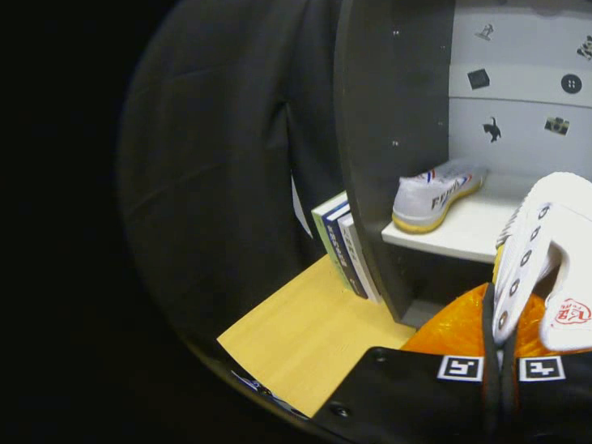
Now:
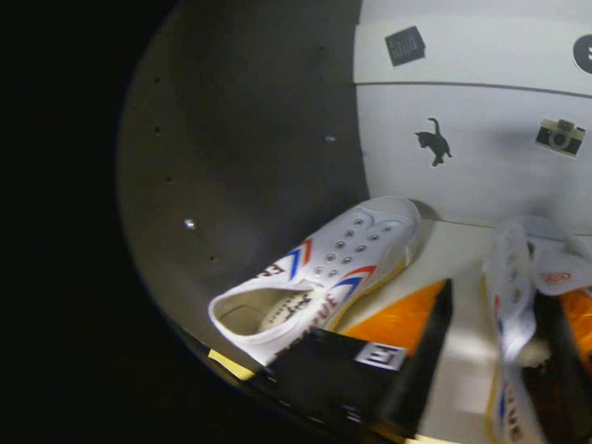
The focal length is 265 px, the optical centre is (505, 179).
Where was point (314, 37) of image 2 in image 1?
[435, 71]
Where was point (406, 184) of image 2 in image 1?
[477, 151]
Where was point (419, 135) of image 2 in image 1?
[484, 126]
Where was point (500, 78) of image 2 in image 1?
[527, 97]
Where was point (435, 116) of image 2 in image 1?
[493, 115]
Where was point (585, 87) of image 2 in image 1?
[568, 101]
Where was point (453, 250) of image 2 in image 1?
[503, 183]
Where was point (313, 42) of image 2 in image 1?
[435, 73]
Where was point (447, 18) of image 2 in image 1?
[498, 64]
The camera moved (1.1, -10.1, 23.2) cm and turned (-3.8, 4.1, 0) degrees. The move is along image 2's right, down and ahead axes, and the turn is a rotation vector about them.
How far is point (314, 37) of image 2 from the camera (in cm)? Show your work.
Same point in image 1: (435, 71)
Lens distortion: too large to triangulate
Depth by eye ≈ 14.1 cm
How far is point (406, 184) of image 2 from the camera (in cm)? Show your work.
Same point in image 1: (477, 151)
Lens distortion: small
Corrected for the turn = (477, 151) rotated by (3.8, -4.1, 0) degrees = (457, 133)
Shift in x = 457 - 406 = 51 px
Pixels from centre = 457 - 505 = -48 px
Depth = (focal length · move right - pixels from centre · move ahead) / shift = (265 · 1.1 - (-48) · 23.2) / 51 = (291.5 - (-1113.6)) / 51 = 1405.1 / 51 = 27.6 cm
